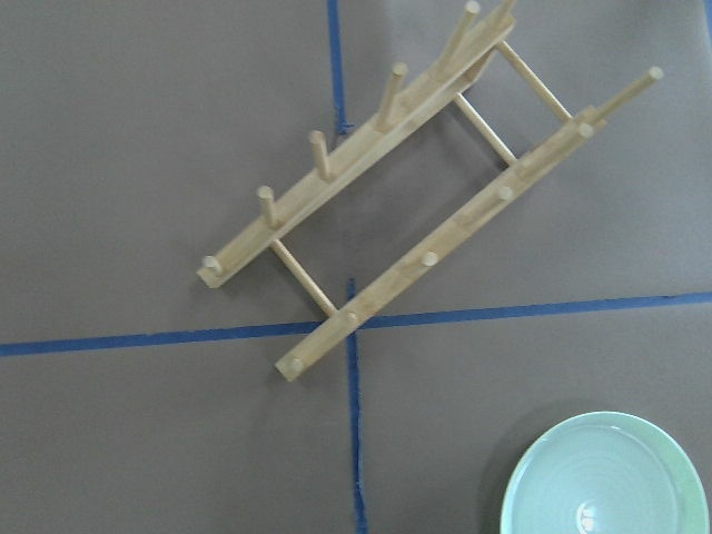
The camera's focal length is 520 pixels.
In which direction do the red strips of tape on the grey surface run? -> The tape is blue, and its strips run both across and up and down the photo.
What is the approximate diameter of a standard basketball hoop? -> A standard basketball hoop is approximately 46 centimetres (18 inches) in diameter.
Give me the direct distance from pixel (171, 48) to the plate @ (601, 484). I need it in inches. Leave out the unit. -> 21.3
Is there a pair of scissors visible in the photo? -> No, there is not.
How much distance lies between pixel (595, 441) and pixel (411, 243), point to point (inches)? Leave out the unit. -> 9.3
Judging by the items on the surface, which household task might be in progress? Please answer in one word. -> Dishwashing
